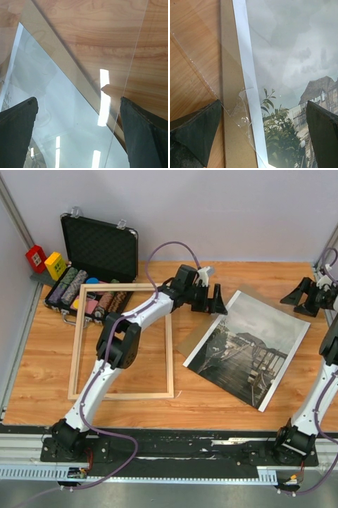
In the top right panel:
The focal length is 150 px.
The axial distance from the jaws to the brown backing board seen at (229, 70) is 3.3 centimetres.
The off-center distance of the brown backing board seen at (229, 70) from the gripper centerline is 3.5 centimetres to the left.
